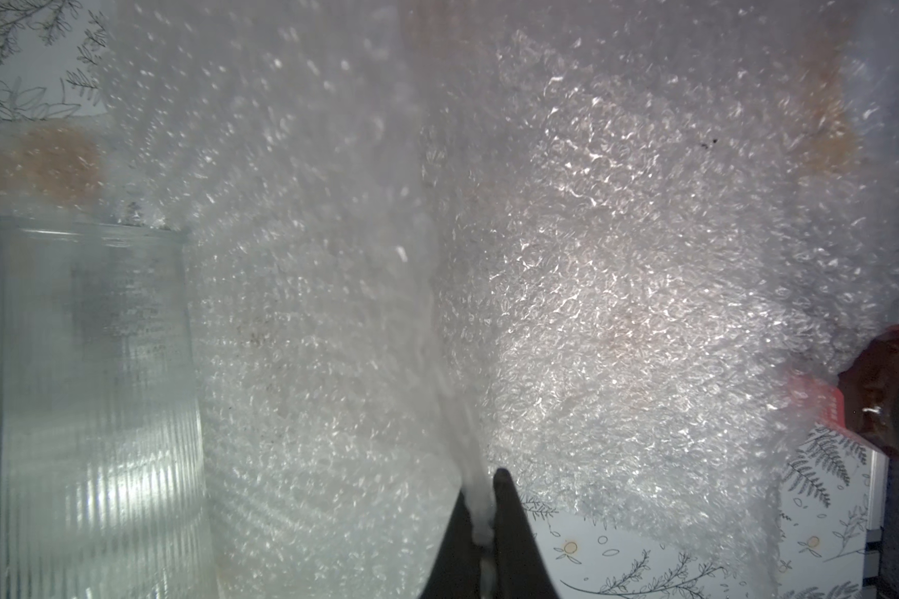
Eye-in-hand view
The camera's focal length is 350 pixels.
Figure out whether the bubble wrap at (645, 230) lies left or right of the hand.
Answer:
Right.
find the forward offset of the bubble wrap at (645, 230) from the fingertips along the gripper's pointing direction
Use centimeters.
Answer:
14.1 cm.
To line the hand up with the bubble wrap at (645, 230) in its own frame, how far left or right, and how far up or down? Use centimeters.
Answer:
Right 9.6 cm, up 2.7 cm.
